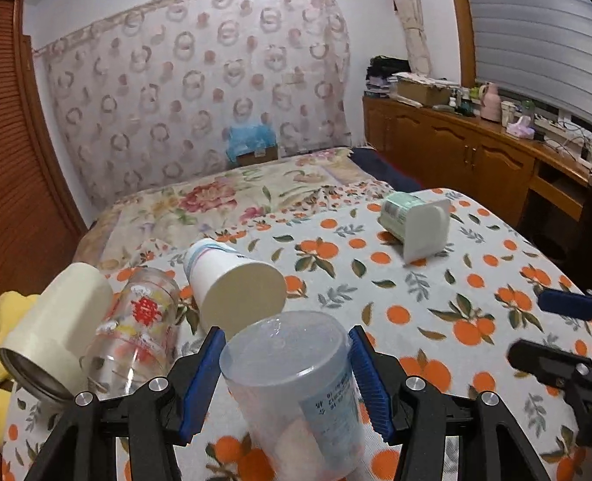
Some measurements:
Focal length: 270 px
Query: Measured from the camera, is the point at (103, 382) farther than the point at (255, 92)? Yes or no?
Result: no
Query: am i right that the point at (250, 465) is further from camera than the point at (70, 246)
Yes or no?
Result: no
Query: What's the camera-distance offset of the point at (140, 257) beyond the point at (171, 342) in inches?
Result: 21.5 inches
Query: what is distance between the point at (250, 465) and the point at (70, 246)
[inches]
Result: 49.1 inches
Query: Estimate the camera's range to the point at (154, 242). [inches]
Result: 31.3 inches
